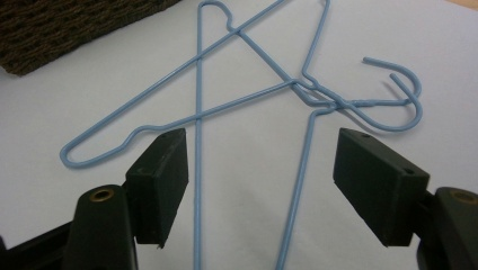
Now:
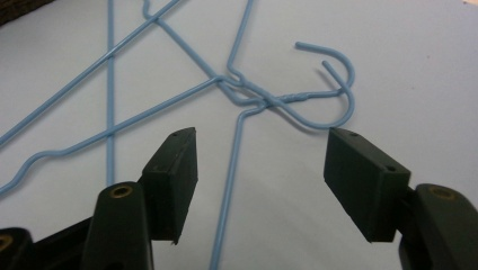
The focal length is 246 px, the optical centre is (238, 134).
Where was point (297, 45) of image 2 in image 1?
[364, 60]
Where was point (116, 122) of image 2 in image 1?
[203, 109]
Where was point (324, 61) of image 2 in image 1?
[391, 74]
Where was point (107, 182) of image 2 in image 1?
[195, 156]
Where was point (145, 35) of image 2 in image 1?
[229, 43]
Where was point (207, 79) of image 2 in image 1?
[283, 82]
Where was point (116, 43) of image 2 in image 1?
[204, 48]
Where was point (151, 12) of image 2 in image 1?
[234, 26]
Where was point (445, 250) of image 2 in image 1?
on the gripper
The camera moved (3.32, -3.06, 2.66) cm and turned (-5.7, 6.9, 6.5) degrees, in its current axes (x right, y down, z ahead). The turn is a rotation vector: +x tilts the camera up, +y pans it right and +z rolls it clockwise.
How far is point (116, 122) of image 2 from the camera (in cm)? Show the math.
In image 1: (203, 109)
Lens distortion: small
Corrected for the turn = (203, 109) rotated by (5.7, -6.9, -6.5) degrees = (167, 89)
Shift in x = 167 − 116 = 51 px
Pixels from centre = 167 − 238 = -71 px
Depth = (focal length × move right − pixels from centre × move ahead) ÷ shift = (246 × 3.32 − (-71) × 2.66) ÷ 51 = (816.72 − (-188.86)) ÷ 51 = 1005.58 ÷ 51 = 19.7 cm
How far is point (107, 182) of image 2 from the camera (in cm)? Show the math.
In image 1: (195, 156)
Lens distortion: small
Corrected for the turn = (195, 156) rotated by (5.7, -6.9, -6.5) degrees = (165, 138)
Shift in x = 165 − 107 = 58 px
Pixels from centre = 165 − 238 = -73 px
Depth = (focal length × move right − pixels from centre × move ahead) ÷ shift = (246 × 3.32 − (-73) × 2.66) ÷ 58 = (816.72 − (-194.18)) ÷ 58 = 1010.9 ÷ 58 = 17.4 cm
